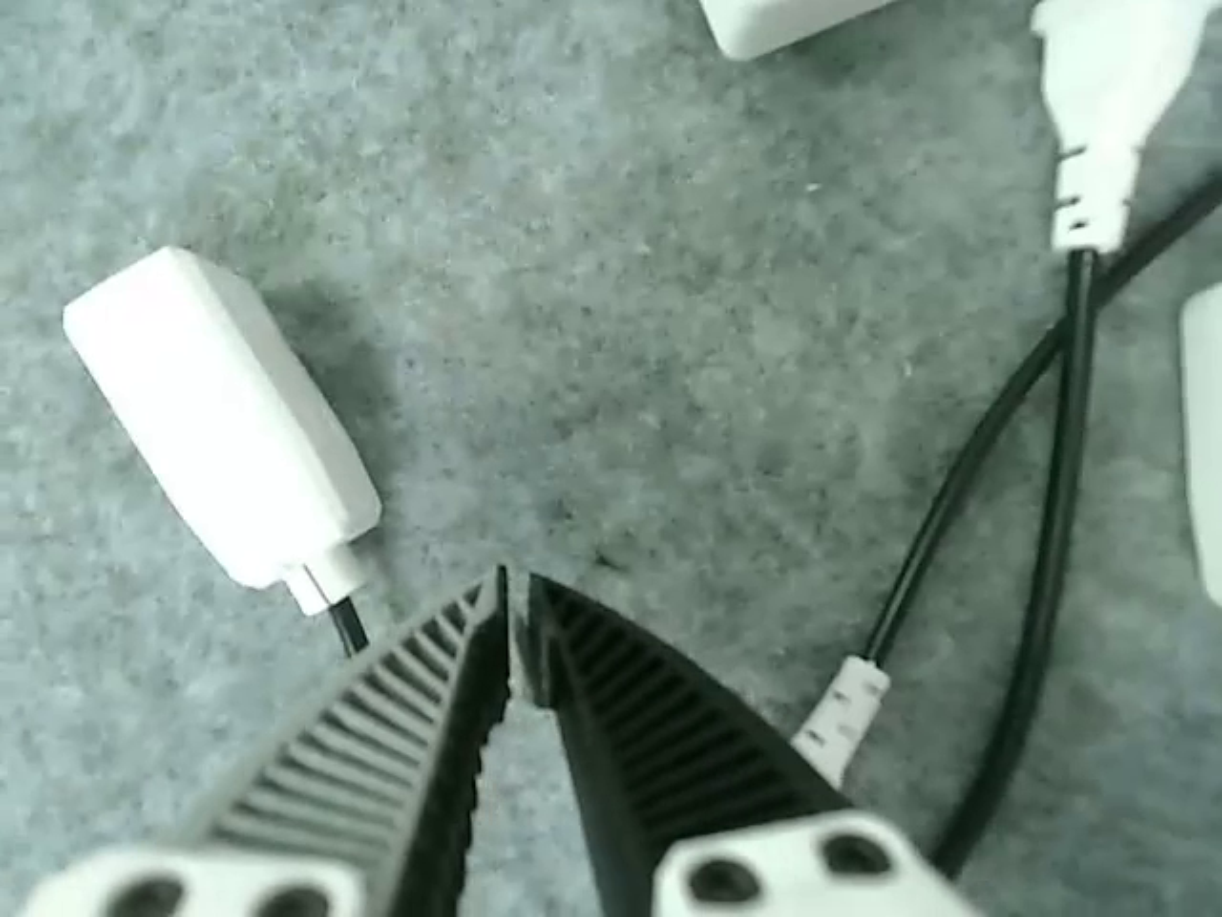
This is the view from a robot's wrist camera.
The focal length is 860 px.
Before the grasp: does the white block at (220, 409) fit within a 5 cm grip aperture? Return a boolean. True
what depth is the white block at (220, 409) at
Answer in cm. It's 12.4 cm away.
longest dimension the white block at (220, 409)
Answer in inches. It's 2.2 in long.
